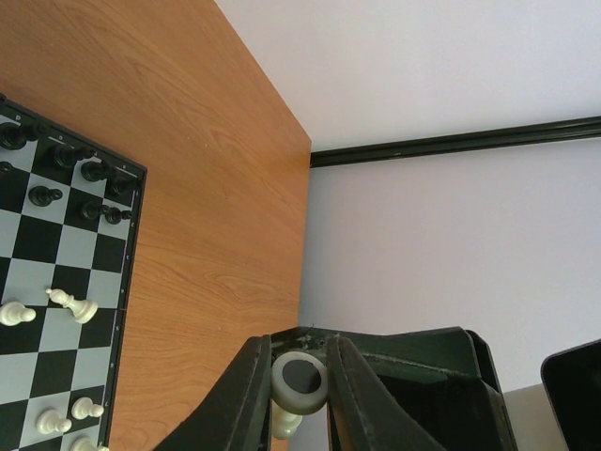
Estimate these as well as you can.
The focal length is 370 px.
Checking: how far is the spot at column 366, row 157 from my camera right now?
869 millimeters
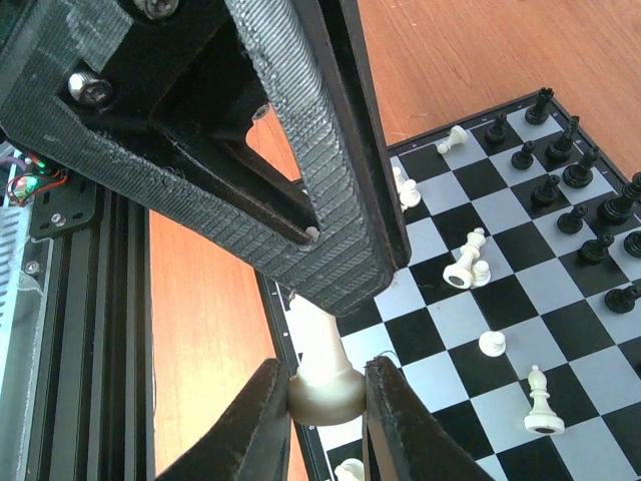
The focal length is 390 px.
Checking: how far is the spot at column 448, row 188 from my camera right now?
307 millimeters
